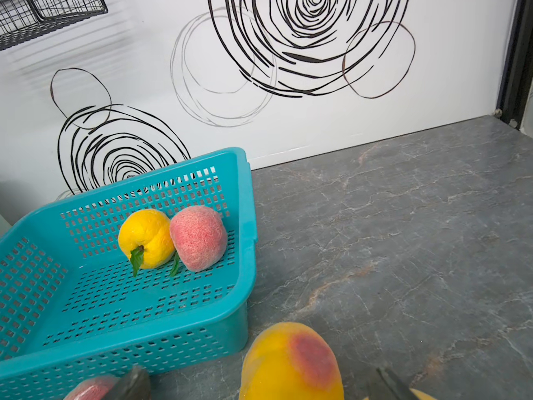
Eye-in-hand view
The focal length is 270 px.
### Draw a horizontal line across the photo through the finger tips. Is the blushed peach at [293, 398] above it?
No

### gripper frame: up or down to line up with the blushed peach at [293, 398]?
down

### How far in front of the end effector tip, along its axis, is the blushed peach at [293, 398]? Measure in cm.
3.4

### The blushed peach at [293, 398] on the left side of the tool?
No

